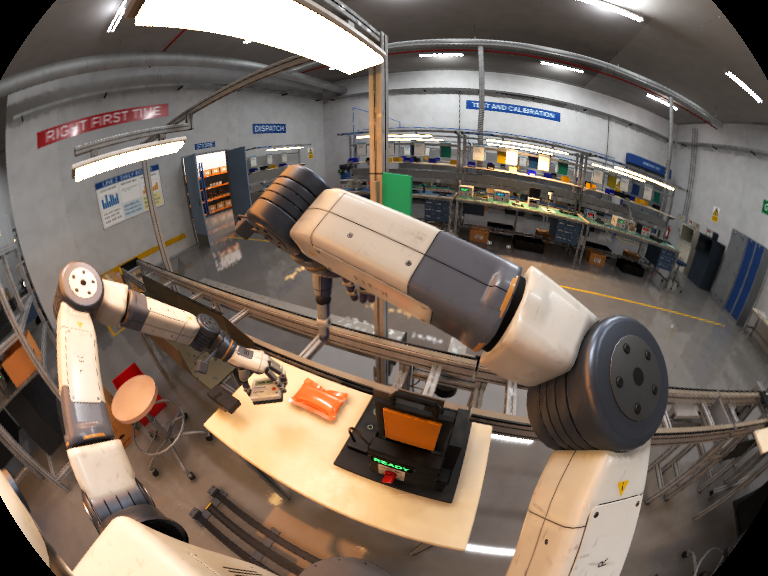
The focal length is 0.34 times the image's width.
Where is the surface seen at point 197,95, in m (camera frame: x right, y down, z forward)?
(-4.268, -4.405, 3.780)

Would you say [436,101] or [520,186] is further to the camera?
[436,101]

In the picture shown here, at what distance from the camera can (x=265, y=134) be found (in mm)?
6163

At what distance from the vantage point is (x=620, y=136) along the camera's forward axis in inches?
189.27

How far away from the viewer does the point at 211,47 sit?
9.862 feet

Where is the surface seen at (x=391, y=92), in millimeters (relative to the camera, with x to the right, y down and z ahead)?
(249, -6484, 7057)

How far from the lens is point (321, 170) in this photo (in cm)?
910.4

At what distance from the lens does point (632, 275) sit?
11.836 feet

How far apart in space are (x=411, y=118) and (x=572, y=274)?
6.861 metres

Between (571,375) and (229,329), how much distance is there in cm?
119.0

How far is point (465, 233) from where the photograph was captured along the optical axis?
5255 millimetres

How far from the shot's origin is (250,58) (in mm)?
4212

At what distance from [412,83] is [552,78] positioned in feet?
14.730

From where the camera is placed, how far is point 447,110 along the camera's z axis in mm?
6796

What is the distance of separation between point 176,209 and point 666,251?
33.300ft

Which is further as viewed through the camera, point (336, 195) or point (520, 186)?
point (520, 186)

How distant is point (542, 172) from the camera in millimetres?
6575

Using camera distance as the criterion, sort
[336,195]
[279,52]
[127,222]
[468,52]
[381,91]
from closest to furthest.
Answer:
[336,195], [381,91], [127,222], [279,52], [468,52]

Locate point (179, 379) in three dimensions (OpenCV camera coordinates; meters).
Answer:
(-1.854, 0.829, 1.779)

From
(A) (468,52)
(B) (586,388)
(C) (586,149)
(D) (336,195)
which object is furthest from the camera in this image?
(C) (586,149)

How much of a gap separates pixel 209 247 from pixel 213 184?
5.093 metres

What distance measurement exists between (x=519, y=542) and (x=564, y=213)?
5.100 m
